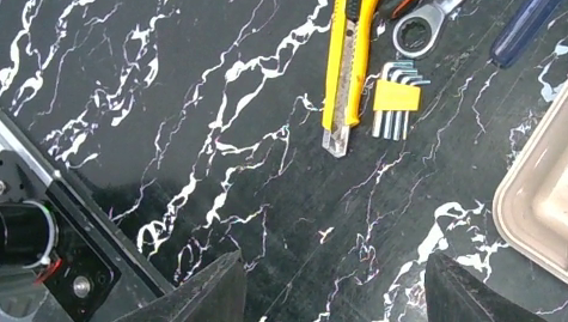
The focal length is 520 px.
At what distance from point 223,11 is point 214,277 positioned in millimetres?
382

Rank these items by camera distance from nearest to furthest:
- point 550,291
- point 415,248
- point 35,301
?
point 550,291 → point 415,248 → point 35,301

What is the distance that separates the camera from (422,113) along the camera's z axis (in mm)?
378

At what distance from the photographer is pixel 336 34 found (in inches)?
15.76

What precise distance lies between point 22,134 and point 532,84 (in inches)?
19.60

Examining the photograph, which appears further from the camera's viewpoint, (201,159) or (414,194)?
(201,159)

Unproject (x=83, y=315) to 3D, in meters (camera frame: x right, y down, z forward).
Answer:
(-0.190, 0.147, 0.506)

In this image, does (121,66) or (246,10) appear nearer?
(246,10)

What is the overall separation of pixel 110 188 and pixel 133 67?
115mm

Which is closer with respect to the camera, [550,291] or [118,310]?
[550,291]

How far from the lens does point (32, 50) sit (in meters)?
0.570

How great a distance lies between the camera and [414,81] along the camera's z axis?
0.380m

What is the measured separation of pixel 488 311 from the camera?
92mm

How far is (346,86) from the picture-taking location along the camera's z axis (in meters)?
0.393

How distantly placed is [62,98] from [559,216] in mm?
468

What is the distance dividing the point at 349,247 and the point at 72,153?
0.302 meters

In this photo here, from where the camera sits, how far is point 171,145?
0.481 meters

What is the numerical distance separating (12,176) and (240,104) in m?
0.271

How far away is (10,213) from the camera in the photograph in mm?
483

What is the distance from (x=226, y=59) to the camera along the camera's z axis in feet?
1.513

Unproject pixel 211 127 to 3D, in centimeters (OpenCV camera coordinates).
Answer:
(-6.2, -2.8, 46.3)

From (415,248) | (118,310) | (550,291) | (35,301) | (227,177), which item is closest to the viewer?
(550,291)

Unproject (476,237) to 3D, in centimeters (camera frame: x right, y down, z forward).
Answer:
(13.7, 5.4, 35.3)
